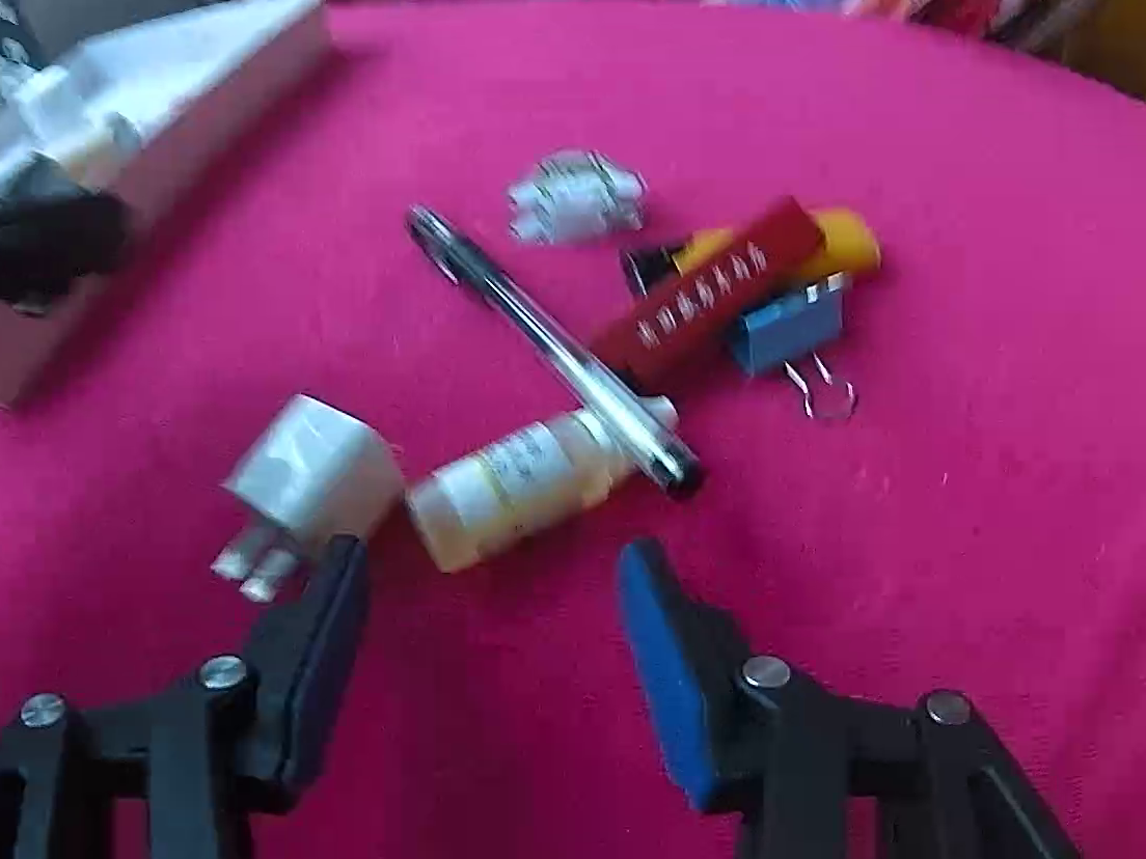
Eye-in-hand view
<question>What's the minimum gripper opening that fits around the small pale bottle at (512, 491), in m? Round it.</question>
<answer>~0.02 m</answer>
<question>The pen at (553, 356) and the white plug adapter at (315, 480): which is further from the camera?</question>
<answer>The pen</answer>
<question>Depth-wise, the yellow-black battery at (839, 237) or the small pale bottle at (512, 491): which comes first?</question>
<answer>The small pale bottle</answer>
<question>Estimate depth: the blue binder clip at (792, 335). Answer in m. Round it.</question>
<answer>~0.15 m</answer>
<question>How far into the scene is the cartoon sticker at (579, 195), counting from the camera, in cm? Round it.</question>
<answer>~19 cm</answer>
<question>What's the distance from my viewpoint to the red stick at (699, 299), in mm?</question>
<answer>~149 mm</answer>
